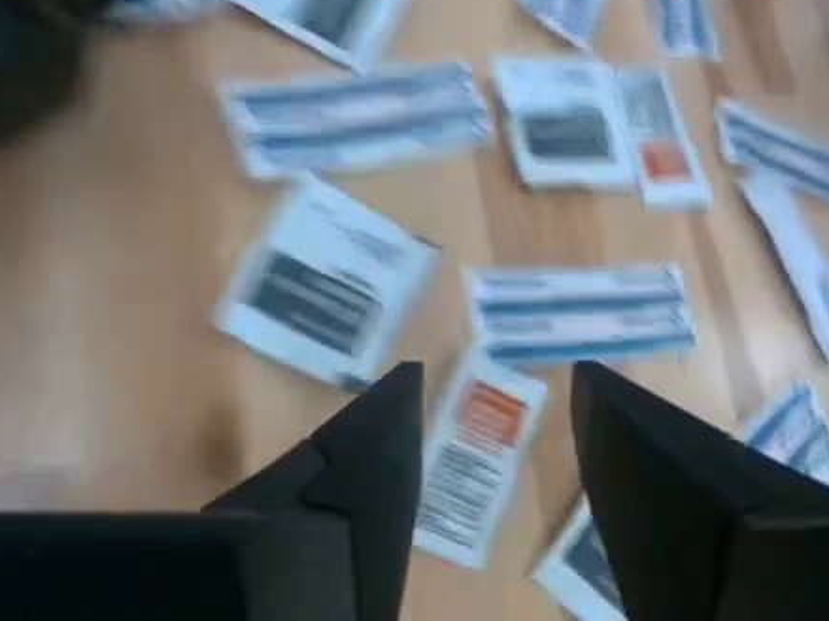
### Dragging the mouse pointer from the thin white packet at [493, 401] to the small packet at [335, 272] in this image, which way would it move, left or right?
left

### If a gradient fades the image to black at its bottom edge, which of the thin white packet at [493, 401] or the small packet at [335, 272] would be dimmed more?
the thin white packet

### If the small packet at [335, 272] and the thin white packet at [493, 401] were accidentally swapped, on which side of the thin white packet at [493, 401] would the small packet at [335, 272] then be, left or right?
right

